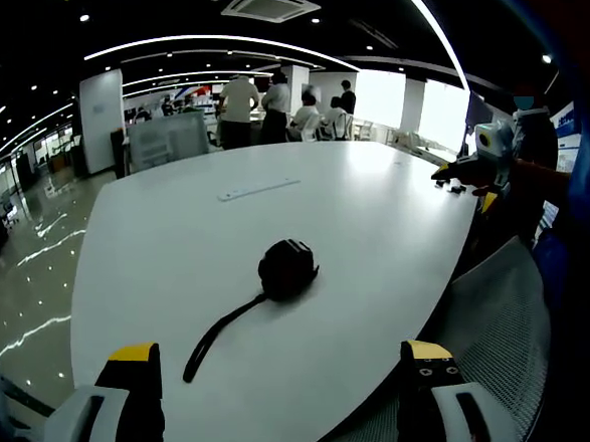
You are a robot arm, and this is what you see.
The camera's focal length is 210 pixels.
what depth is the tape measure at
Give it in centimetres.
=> approx. 30.0 cm
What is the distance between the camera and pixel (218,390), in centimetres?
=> approx. 18.5 cm
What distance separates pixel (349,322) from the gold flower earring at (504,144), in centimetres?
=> no gold flower earring in view
